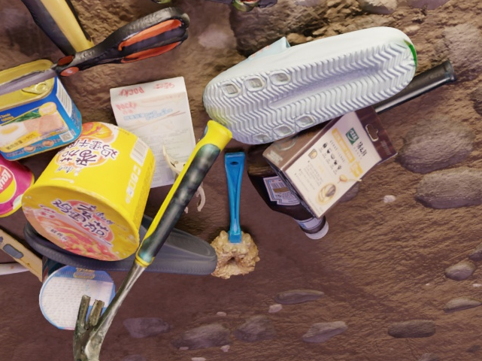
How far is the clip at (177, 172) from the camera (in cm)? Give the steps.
Edge pixels: (163, 145), (203, 207)
True size across the line of sight ~ 9.0 cm
Size in the image = sqrt((203 - 163)**2 + (207 - 145)**2) = 74 px
Focal length ~ 690 px
Distance from the camera = focal length * true size / size in the image = 690 * 9.0 / 74 = 83.9 cm
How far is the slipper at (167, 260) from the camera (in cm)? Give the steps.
Edge pixels: (25, 239), (213, 248)
True size across the line of sight ~ 24.6 cm
Size in the image = sqrt((213 - 25)**2 + (248 - 239)**2) = 188 px
Distance from the camera = focal length * true size / size in the image = 690 * 24.6 / 188 = 90.3 cm
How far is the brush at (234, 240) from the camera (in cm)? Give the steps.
Edge pixels: (229, 152), (236, 275)
True size across the line of sight ~ 17.0 cm
Size in the image = sqrt((236 - 229)**2 + (275 - 152)**2) = 123 px
Distance from the camera = focal length * true size / size in the image = 690 * 17.0 / 123 = 95.4 cm
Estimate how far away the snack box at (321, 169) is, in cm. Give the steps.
Edge pixels: (288, 187), (376, 113)
True size across the line of sight ~ 13.4 cm
Size in the image = sqrt((376 - 288)**2 + (187 - 113)**2) = 115 px
Distance from the camera = focal length * true size / size in the image = 690 * 13.4 / 115 = 80.4 cm
